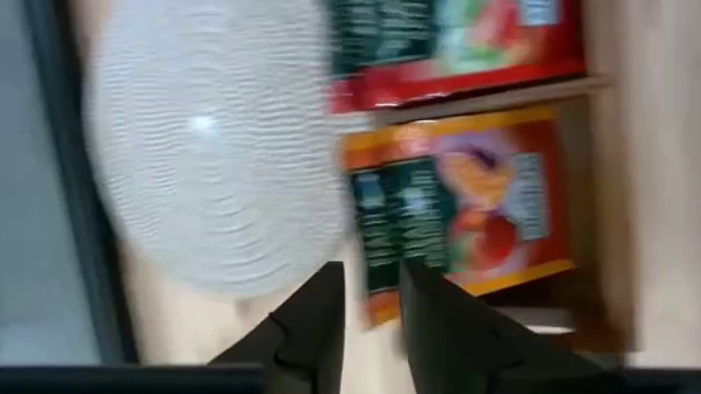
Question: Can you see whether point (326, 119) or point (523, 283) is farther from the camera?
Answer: point (326, 119)

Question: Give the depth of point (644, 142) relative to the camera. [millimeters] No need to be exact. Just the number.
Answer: 167

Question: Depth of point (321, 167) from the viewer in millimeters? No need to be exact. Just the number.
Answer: 216

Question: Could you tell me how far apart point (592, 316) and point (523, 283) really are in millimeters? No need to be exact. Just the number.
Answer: 26

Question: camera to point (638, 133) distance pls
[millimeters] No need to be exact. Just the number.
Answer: 167

